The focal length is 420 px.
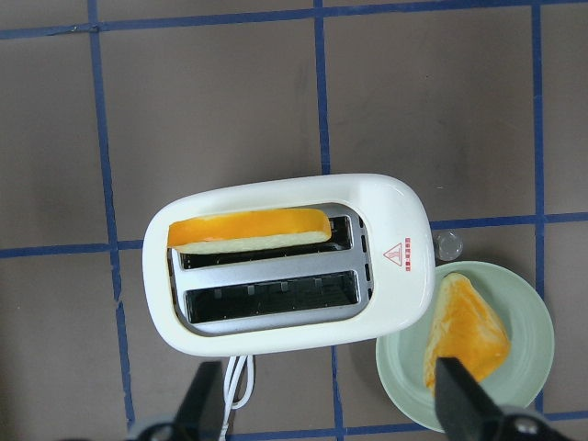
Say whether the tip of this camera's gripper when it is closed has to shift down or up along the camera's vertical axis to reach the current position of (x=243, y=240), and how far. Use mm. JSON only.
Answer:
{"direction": "up", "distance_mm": 46}

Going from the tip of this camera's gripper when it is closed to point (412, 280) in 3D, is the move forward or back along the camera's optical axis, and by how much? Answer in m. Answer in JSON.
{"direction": "forward", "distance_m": 0.158}

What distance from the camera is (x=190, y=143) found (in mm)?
470

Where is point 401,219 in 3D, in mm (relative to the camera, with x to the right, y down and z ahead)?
(76, 1, 317)

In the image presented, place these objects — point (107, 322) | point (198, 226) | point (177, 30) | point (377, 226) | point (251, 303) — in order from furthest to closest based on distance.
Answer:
point (107, 322), point (177, 30), point (251, 303), point (377, 226), point (198, 226)

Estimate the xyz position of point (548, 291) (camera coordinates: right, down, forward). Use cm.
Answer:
(28.9, 8.6, 49.1)

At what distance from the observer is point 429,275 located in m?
0.319

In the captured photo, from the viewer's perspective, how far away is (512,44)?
46.4cm

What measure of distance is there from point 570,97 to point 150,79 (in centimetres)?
46.5

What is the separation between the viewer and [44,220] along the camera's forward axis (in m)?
0.477

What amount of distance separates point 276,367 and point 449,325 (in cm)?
20.1

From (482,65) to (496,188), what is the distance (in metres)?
0.137

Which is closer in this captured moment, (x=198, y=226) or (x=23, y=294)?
(x=198, y=226)

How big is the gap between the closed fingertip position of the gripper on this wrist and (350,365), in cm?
35.7

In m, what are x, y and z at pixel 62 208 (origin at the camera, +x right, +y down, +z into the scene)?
(-0.267, -0.011, 0.476)

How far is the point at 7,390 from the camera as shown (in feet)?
1.633

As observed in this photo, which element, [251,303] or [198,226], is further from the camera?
[251,303]

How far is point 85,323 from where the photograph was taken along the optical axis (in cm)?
49.1

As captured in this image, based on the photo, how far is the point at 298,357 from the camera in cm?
49.3

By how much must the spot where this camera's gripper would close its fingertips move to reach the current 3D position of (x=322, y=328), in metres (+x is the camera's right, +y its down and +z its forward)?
(0.007, 0.023, 0.160)

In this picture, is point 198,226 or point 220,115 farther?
point 220,115

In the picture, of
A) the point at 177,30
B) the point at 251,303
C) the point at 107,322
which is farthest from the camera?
the point at 107,322

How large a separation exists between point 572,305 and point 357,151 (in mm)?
309

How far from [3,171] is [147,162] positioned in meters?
0.162

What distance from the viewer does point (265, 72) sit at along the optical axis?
1.524 ft

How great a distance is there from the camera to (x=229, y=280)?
12.70 inches

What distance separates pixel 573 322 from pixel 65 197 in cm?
60.1
